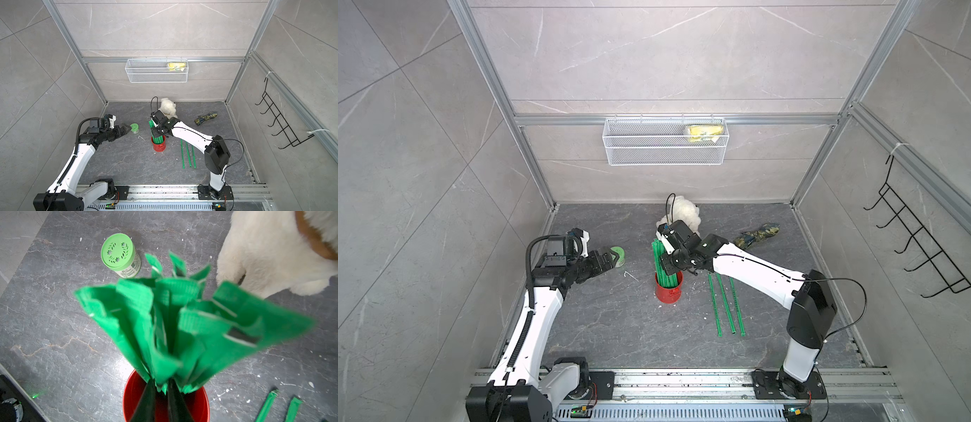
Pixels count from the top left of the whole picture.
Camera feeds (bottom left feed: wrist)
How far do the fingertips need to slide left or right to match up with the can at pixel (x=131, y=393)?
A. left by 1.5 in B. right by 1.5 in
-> A
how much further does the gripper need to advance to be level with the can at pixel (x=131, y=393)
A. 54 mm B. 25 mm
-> B
